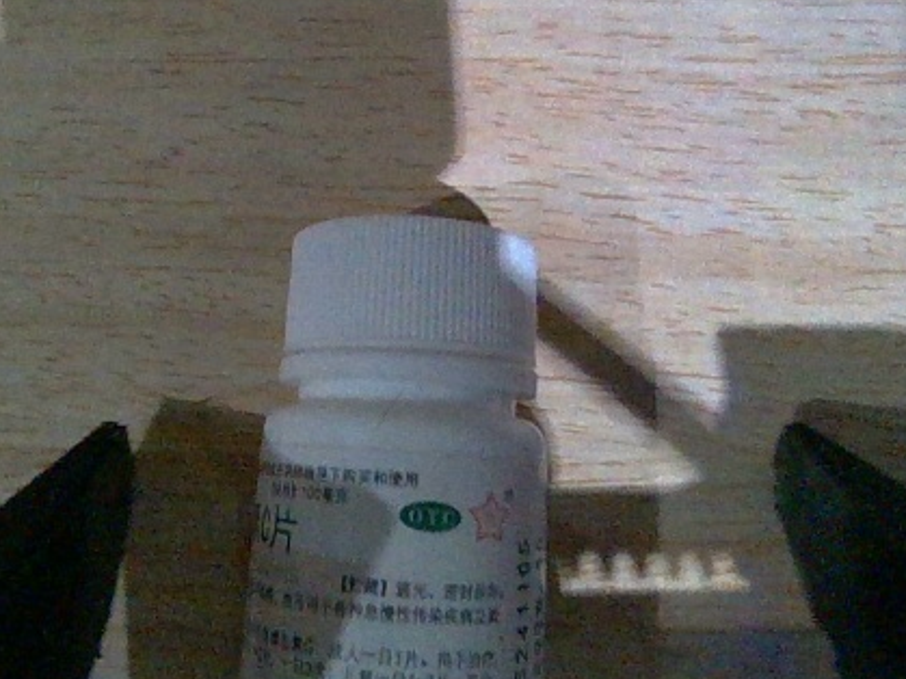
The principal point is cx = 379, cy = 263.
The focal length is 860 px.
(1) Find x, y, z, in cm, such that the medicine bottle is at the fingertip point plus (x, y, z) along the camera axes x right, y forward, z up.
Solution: -0.6, -2.4, 0.2
